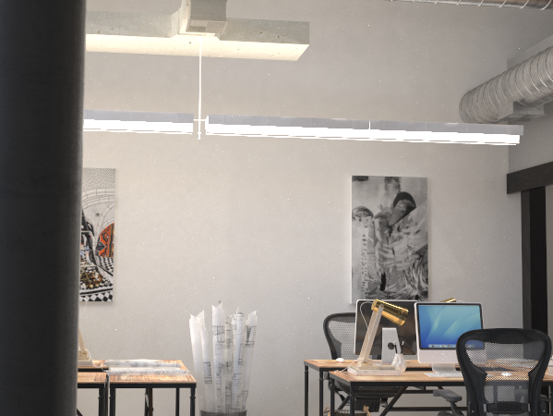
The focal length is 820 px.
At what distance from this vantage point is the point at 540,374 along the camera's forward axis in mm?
4952

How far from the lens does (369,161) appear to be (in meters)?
7.75

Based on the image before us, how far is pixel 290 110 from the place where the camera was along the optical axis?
7649mm

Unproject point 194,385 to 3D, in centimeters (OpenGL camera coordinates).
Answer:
(-50, -108, -494)

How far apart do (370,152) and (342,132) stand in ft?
5.75

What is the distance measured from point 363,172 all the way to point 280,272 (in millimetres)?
1224

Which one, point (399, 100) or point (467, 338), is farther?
point (399, 100)

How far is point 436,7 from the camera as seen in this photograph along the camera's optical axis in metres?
8.01

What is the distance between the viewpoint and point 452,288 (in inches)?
307

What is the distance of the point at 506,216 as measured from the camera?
795 centimetres

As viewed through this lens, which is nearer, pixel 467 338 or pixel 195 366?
pixel 467 338

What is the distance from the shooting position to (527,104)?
692cm

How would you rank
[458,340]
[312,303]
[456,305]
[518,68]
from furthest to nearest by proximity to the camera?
[312,303] > [518,68] > [456,305] > [458,340]

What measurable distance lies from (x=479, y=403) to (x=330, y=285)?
284 cm

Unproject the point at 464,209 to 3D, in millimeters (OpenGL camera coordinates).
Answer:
(1776, -14, -7880)

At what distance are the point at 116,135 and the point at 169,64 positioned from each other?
82 cm

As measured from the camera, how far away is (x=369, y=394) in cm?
657

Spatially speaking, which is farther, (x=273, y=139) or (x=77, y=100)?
(x=273, y=139)

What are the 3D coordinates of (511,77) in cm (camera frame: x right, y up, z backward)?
(194, 108, -692)

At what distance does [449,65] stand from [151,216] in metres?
3.19

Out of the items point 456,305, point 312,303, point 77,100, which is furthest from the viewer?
point 312,303

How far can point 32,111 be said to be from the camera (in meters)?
2.80

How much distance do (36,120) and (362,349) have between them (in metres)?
3.36
